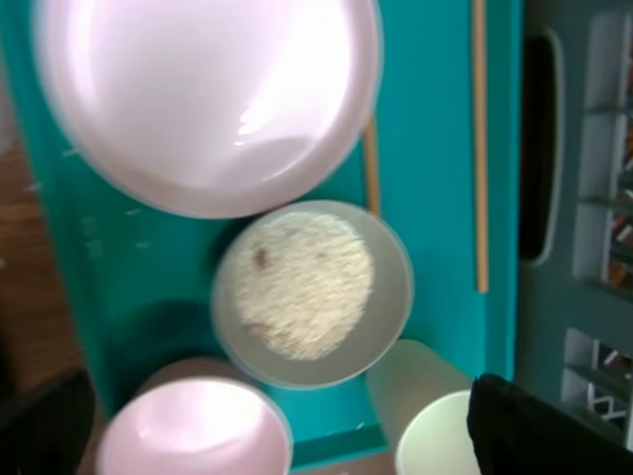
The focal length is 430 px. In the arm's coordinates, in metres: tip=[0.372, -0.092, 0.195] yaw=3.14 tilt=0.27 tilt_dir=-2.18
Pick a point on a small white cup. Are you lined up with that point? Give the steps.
Small white cup: at (418, 387)
Where the gripper would land: (237, 219)
Gap right in the image ~ 0.106 m
Gap up in the image ~ -0.095 m
Image right, in the arm's axes = (cos(yaw), sin(yaw)) = (cos(3.14), sin(3.14)) = (-1.000, 0.002)
Image up, in the arm's axes = (-sin(yaw), cos(yaw)) = (-0.002, -1.000)
Move = gap right * image right + gap up * image up = 0.106 * (-1.000, 0.002) + (-0.095) * (-0.002, -1.000) = (-0.106, 0.095) m
Goal = tip + move = (0.372, -0.092) + (-0.106, 0.095) = (0.266, 0.003) m
Distance to move = sqrt((-0.106)**2 + 0.095**2) = 0.142 m
Lined up (within 0.02 m)? 0.142 >= 0.02, so no
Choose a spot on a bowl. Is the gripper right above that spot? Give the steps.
Bowl: at (289, 374)
Where the gripper would land: (237, 219)
Gap right in the image ~ 0.031 m
Gap up in the image ~ -0.100 m
Image right, in the arm's axes = (cos(yaw), sin(yaw)) = (cos(3.14), sin(3.14)) = (-1.000, 0.002)
Image up, in the arm's axes = (-sin(yaw), cos(yaw)) = (-0.002, -1.000)
Move = gap right * image right + gap up * image up = 0.031 * (-1.000, 0.002) + (-0.100) * (-0.002, -1.000) = (-0.031, 0.100) m
Goal = tip + move = (0.372, -0.092) + (-0.031, 0.100) = (0.341, 0.008) m
Distance to move = sqrt((-0.031)**2 + 0.100**2) = 0.105 m
Lined up (within 0.02 m)? 0.105 >= 0.02, so no
